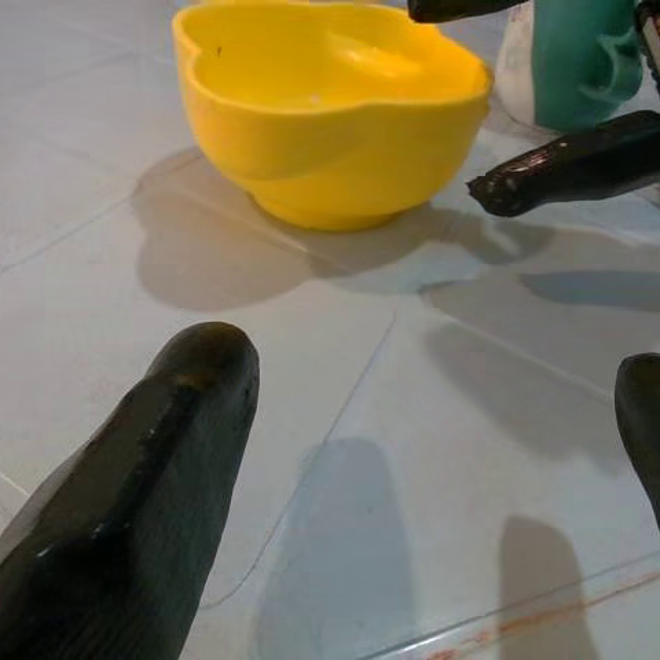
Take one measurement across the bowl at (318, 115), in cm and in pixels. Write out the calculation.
Real size ≈ 9.8 cm
Edges: (187, 115), (484, 115)
Size in pixels = 484 - 187 = 297 px
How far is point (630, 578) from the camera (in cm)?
11.8
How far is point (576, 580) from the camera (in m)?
0.116
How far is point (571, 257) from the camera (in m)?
0.209
